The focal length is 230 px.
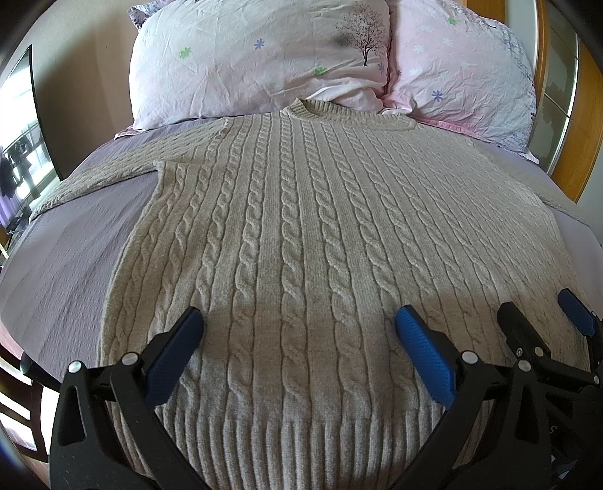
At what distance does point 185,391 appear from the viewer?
3.34 inches

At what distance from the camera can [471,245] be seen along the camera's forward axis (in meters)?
0.15

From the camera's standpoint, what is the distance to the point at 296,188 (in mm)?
192

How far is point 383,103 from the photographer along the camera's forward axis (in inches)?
15.10

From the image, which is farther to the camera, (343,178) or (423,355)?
(343,178)

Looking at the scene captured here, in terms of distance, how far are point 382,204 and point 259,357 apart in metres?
0.15

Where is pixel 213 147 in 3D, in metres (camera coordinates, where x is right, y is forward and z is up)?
(-0.103, 0.252, 0.122)

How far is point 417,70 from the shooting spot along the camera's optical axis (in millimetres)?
312

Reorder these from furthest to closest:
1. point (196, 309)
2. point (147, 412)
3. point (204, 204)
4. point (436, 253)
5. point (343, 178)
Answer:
1. point (343, 178)
2. point (204, 204)
3. point (436, 253)
4. point (196, 309)
5. point (147, 412)

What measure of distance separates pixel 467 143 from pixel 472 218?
252 millimetres

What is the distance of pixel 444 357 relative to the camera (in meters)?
0.06

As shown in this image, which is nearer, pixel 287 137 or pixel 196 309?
pixel 196 309

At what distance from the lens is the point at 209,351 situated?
0.10 meters

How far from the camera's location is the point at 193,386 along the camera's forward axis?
87mm

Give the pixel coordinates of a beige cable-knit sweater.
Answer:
(302,226)

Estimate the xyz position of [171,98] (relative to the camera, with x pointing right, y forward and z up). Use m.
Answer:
(-0.237, 0.321, 0.277)

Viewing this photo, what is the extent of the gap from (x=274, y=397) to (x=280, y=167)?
0.20m

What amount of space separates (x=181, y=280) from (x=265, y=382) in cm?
7.8
